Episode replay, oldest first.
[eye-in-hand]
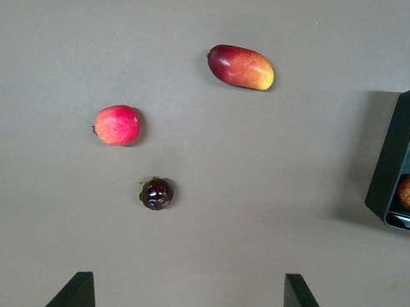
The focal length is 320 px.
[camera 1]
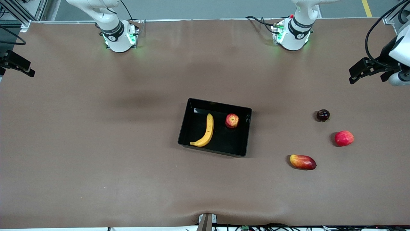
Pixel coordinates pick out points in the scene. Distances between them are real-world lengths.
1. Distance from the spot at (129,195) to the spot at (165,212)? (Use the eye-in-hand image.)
about 7.9 centimetres
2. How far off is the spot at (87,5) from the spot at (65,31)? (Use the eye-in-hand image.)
about 6.4 centimetres
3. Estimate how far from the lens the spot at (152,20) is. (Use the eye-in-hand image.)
about 61.4 centimetres
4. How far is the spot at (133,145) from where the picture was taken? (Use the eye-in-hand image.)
about 63.7 centimetres
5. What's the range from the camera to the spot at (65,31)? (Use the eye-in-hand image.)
about 63.1 centimetres
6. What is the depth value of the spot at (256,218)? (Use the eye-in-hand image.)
about 63.0 centimetres
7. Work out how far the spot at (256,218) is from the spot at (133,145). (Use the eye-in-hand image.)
about 28.0 centimetres
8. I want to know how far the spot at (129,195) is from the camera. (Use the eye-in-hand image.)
about 64.7 centimetres
